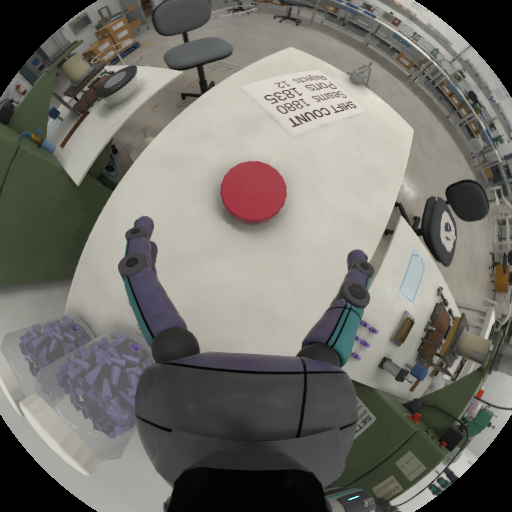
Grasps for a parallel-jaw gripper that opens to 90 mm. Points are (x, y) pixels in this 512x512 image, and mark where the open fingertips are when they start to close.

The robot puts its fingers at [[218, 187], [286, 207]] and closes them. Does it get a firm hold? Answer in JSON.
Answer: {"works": true}

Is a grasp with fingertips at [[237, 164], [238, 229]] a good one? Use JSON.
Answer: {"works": true}

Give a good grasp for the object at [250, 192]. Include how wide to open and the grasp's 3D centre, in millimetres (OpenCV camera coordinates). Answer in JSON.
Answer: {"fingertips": [[218, 189], [288, 201]], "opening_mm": 90, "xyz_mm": [-3, -77, 219]}

